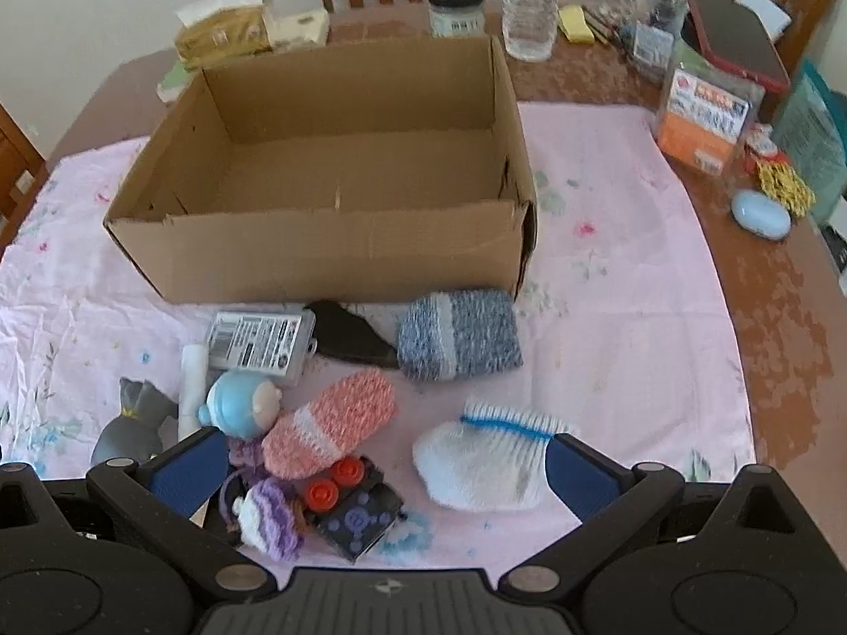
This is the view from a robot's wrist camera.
Measured across, the blue knitted roll @ column 459, row 334 comes to 5.5 centimeters.
To grasp the pink sock, the gripper must open about 3.7 centimeters.
The estimated depth of the blue-white toy @ column 241, row 405 from the camera is 29.3 centimeters.
Based on the photo, the length of the pink sock is estimated at 8.3 centimeters.
Taking its longest dimension, the blue knitted roll @ column 459, row 334 measures about 7.7 centimeters.
Looking through the camera, the pink sock is about 26.5 centimeters away.
